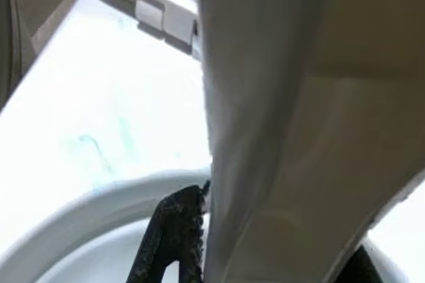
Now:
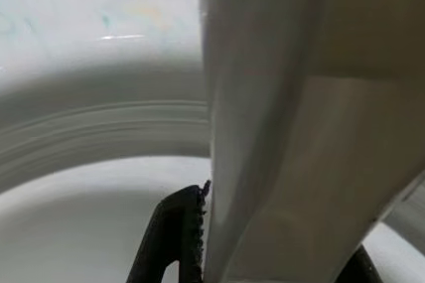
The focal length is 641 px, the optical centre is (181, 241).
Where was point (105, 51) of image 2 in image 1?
[179, 170]
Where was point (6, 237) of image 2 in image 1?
[125, 250]
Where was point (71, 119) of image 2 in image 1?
[162, 197]
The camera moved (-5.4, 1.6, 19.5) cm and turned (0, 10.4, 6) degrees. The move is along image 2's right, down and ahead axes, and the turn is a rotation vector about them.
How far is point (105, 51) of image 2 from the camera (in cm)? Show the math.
Same point in image 1: (179, 170)
Lens distortion: small
Corrected for the turn = (179, 170) rotated by (0, -10.4, -6) degrees = (54, 175)
Disparity in y = 175 - 51 = 124 px
Pixels from centre = 175 - 241 = -66 px
Depth = (focal length · move down - pixels from centre · move ahead) / disparity = (641 · 1.6 - (-66) · 19.5) / 124 = (1025.6 - (-1287)) / 124 = 2312.6 / 124 = 18.6 cm
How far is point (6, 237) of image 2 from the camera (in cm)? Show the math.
Same point in image 1: (125, 250)
Lens distortion: small
Corrected for the turn = (125, 250) rotated by (0, -10.4, -6) degrees = (6, 263)
Disparity in y = 263 - 237 = 26 px
Pixels from centre = 263 - 241 = 22 px
Depth = (focal length · move down - pixels from centre · move ahead) / disparity = (641 · 1.6 - 22 · 19.5) / 26 = (1025.6 - 429) / 26 = 596.6 / 26 = 22.9 cm
